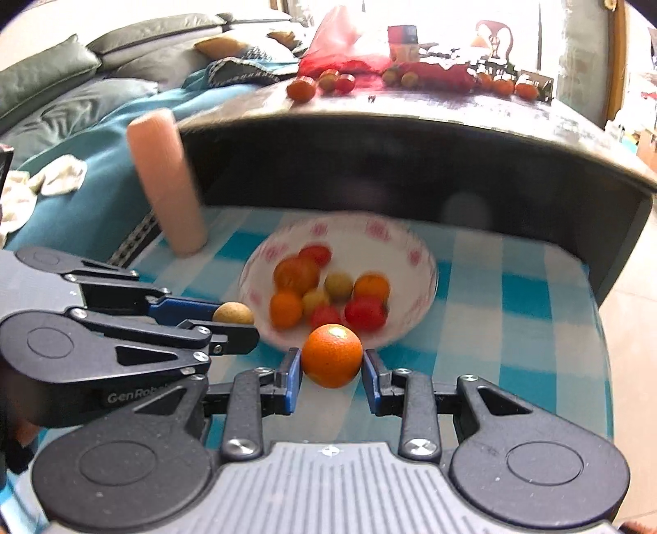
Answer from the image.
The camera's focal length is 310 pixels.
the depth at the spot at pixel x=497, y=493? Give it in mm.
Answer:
I'd say 39mm.
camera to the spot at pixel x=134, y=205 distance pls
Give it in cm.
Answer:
Close to 35.8cm.
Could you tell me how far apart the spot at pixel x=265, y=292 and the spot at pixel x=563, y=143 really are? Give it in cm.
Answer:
About 33.4cm apart.
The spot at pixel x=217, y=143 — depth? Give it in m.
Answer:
That's 0.361m.
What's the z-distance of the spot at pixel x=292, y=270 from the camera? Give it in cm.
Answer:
It's 27.0cm away.
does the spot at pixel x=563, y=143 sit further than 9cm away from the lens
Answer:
Yep.
